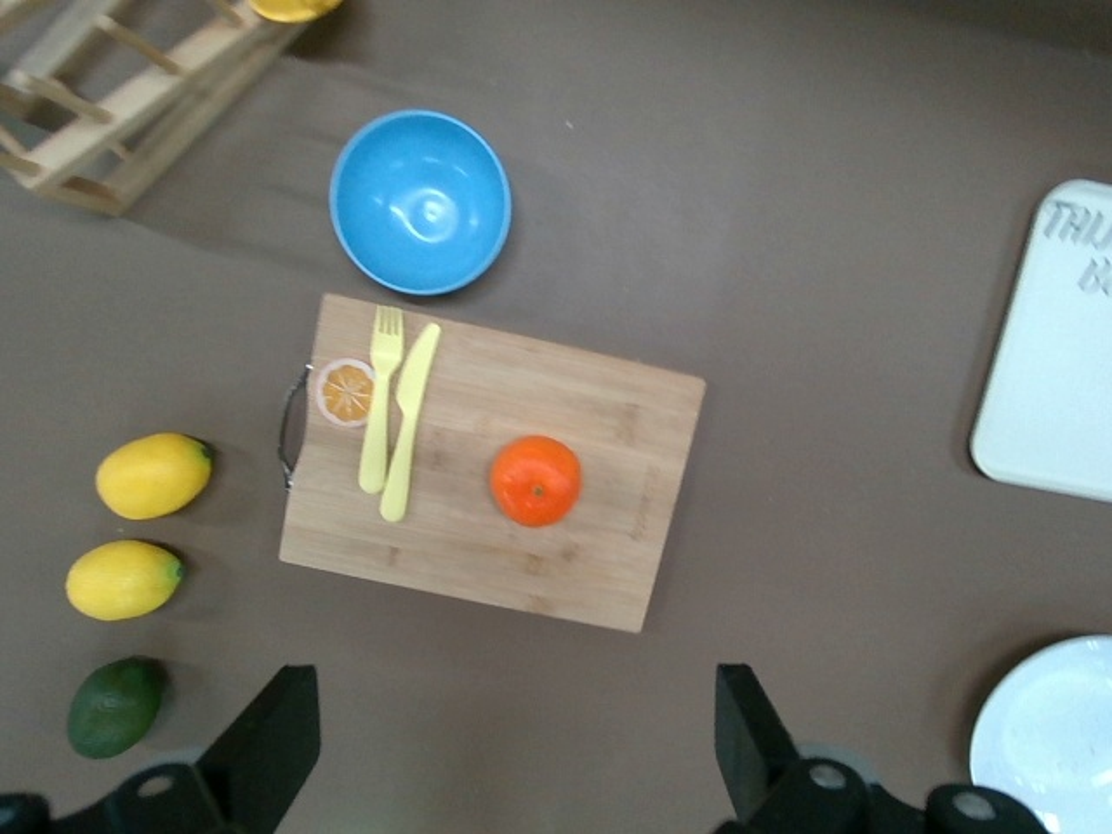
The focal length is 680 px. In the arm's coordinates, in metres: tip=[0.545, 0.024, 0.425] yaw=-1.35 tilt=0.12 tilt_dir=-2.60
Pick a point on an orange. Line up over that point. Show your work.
Orange: at (534, 473)
Spot straight below the gripper: (530, 400)
Error right in the image ≈ 0.002 m
Error up in the image ≈ -0.049 m
Image right, in the arm's axes = (cos(yaw), sin(yaw)) = (cos(-1.35), sin(-1.35)) = (0.219, -0.976)
Image up, in the arm's axes = (-sin(yaw), cos(yaw)) = (0.976, 0.219)
Move = error right * image right + error up * image up = 0.002 * (0.219, -0.976) + (-0.049) * (0.976, 0.219) = (-0.047, -0.013) m
New position = tip + move = (0.545, 0.024) + (-0.047, -0.013) = (0.498, 0.011) m
Distance to move = sqrt((-0.047)^2 + (-0.013)^2) = 0.049 m
Lined up before moving (within 0.02 m)? 0.049 >= 0.02, so no
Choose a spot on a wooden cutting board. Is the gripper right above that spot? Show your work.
Wooden cutting board: at (499, 386)
Spot straight below the gripper: (530, 400)
Error right in the image ≈ -0.026 m
Error up in the image ≈ 0.012 m
Image right, in the arm's axes = (cos(yaw), sin(yaw)) = (cos(-1.35), sin(-1.35)) = (0.219, -0.976)
Image up, in the arm's axes = (-sin(yaw), cos(yaw)) = (0.976, 0.219)
Move = error right * image right + error up * image up = -0.026 * (0.219, -0.976) + 0.012 * (0.976, 0.219) = (0.006, 0.028) m
New position = tip + move = (0.545, 0.024) + (0.006, 0.028) = (0.551, 0.052) m
Distance to move = sqrt(0.006^2 + 0.028^2) = 0.029 m
Lined up (within 0.02 m)? 0.029 >= 0.02, so no
